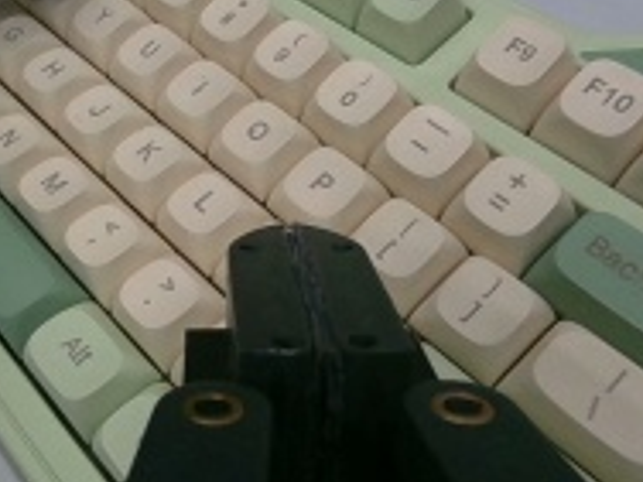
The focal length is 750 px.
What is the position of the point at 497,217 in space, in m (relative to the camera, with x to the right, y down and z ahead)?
(0.030, -0.004, 0.136)

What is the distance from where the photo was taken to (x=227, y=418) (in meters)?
0.07

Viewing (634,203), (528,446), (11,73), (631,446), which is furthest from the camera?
(11,73)

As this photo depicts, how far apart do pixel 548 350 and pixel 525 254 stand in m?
0.02

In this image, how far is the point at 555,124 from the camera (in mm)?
146

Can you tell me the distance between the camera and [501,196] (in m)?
0.14

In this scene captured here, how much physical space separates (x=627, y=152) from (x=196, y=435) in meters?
0.11

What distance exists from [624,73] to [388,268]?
0.06 m

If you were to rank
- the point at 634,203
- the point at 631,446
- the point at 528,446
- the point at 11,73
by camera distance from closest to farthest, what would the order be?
the point at 528,446 < the point at 631,446 < the point at 634,203 < the point at 11,73

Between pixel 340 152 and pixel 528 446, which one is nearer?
pixel 528 446

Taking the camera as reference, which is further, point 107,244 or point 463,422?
point 107,244

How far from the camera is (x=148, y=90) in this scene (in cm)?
16.6

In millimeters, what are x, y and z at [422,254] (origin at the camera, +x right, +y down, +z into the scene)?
(17, 2, 135)

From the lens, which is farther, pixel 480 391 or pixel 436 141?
pixel 436 141

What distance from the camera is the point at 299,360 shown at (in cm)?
7.6

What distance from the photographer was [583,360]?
123mm

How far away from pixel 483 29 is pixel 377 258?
0.06m

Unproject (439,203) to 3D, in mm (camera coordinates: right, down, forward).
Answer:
(22, -7, 144)

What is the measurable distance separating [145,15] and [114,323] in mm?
80

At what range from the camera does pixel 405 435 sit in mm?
70

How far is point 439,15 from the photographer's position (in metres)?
0.16

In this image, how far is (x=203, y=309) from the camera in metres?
0.13
